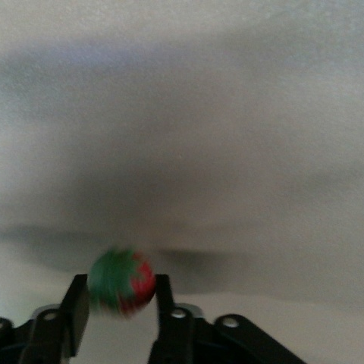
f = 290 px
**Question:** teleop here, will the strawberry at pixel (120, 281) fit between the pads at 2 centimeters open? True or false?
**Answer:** False.

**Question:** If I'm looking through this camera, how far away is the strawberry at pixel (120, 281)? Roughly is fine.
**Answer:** 14 centimeters.

